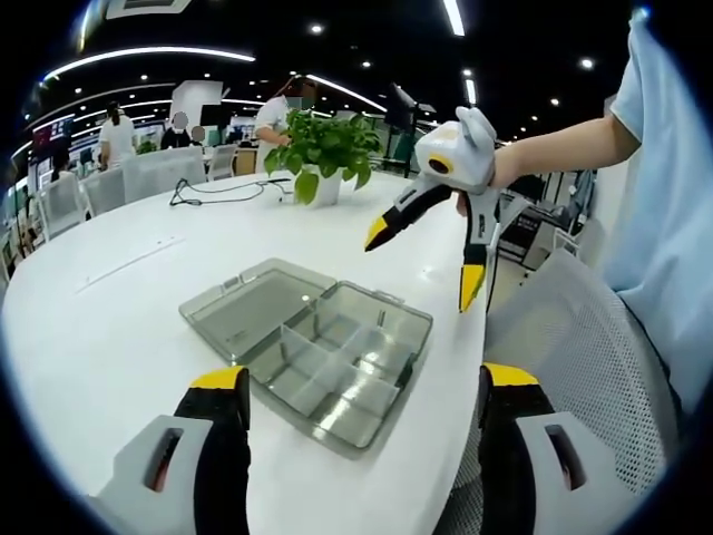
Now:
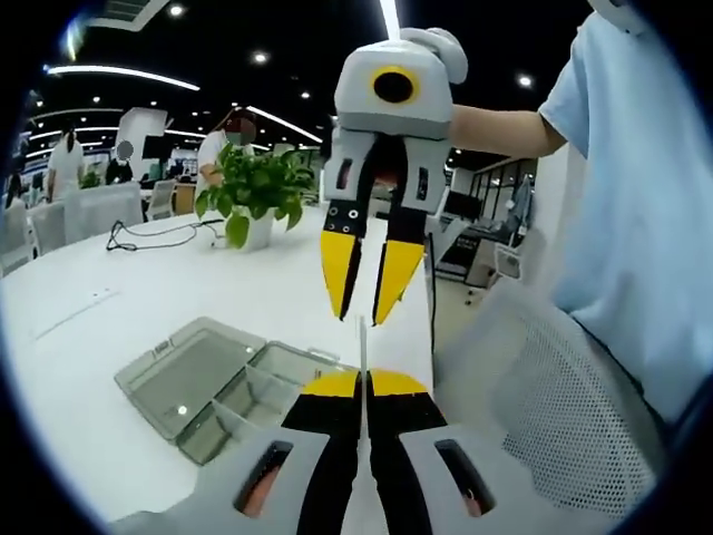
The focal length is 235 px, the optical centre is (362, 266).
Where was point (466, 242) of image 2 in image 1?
[527, 222]
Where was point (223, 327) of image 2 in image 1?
[294, 267]
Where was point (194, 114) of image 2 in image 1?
[251, 83]
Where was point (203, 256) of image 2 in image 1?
[270, 210]
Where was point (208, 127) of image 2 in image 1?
[267, 95]
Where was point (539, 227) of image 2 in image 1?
[599, 219]
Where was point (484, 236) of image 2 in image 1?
[544, 219]
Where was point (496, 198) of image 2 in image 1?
[559, 182]
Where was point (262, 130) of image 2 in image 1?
[323, 98]
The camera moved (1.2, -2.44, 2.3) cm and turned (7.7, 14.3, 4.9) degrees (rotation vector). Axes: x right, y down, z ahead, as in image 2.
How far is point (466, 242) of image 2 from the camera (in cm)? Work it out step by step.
Same point in image 1: (527, 222)
Lens distortion: too large to triangulate
Depth ≈ 286.0 cm
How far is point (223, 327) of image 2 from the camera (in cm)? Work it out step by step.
Same point in image 1: (294, 267)
Lens distortion: too large to triangulate
Depth ≈ 25.0 cm
